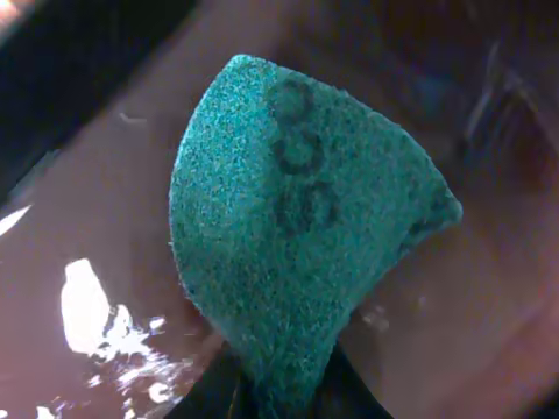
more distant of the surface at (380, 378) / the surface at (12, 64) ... the surface at (380, 378)
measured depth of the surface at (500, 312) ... 0.13 m
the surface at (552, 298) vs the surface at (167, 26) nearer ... the surface at (167, 26)
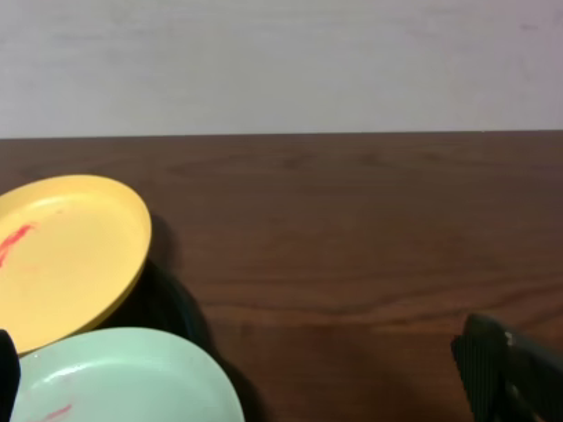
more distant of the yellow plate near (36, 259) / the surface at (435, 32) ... the surface at (435, 32)
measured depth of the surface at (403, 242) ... 0.41 m
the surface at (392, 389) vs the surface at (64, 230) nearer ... the surface at (392, 389)
